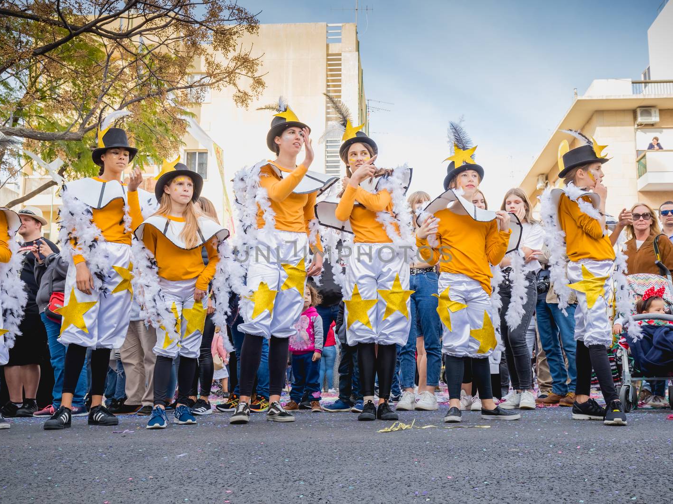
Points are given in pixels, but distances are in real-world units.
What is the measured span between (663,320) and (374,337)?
2733 millimetres

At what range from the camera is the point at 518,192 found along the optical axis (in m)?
6.01

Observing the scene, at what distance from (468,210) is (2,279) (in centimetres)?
363

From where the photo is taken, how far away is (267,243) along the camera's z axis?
173 inches

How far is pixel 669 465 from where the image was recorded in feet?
8.61

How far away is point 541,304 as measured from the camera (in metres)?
6.15

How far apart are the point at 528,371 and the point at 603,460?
114 inches

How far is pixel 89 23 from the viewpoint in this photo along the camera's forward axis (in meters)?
7.77

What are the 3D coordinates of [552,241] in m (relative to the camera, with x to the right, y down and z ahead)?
(1.65, -0.08, 4.69)

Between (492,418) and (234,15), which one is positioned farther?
(234,15)

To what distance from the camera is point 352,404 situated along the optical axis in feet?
19.0

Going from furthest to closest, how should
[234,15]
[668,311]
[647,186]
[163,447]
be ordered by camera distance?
1. [647,186]
2. [234,15]
3. [668,311]
4. [163,447]

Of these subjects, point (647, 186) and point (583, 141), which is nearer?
point (583, 141)

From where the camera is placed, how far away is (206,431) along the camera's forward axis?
151 inches

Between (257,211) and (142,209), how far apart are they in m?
1.02

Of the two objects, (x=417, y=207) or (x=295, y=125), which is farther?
(x=417, y=207)

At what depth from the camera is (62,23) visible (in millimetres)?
7347

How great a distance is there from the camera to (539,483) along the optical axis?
2.38 m

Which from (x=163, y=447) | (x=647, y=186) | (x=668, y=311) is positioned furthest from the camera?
(x=647, y=186)

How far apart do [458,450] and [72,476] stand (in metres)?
1.76

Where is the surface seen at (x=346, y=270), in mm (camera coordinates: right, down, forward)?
(76, 141, 4718)

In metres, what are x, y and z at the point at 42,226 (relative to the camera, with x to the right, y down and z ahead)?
(-3.27, -0.29, 6.88)

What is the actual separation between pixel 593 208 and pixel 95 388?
3.86 metres
